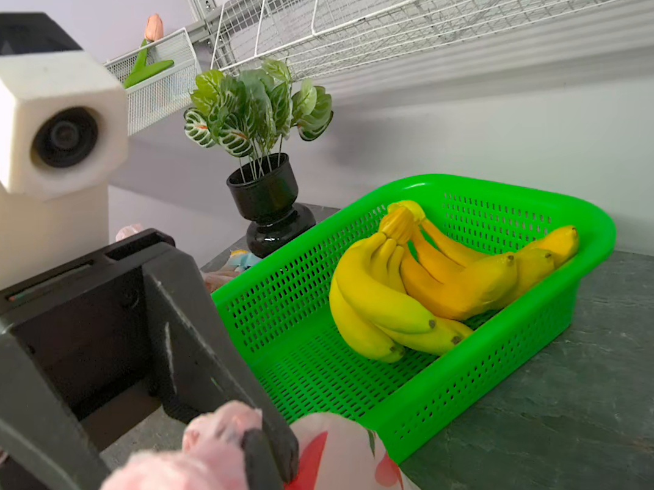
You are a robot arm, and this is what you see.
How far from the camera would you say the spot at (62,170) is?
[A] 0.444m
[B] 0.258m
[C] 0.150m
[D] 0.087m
D
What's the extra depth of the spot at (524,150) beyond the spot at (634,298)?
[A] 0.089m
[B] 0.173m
A
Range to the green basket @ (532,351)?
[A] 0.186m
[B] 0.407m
B
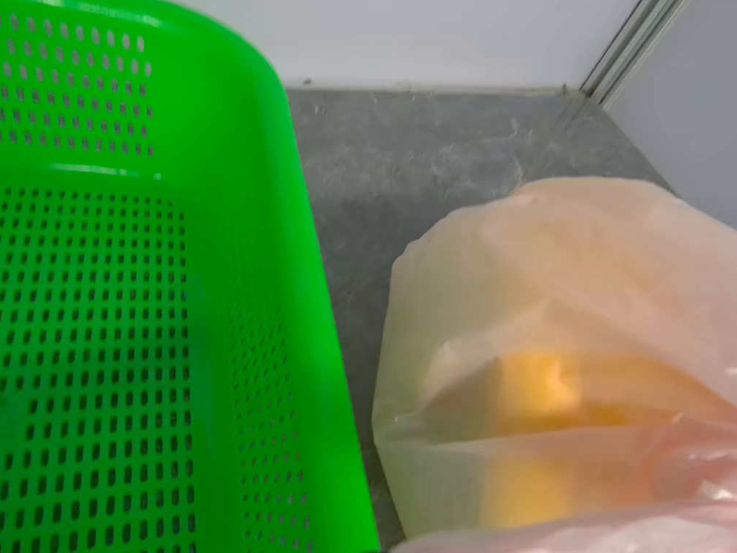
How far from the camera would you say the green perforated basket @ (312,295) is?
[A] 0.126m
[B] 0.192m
B
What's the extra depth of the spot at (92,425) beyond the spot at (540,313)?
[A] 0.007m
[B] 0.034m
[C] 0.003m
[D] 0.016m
B
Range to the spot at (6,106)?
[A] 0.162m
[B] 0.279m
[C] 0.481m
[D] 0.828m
B
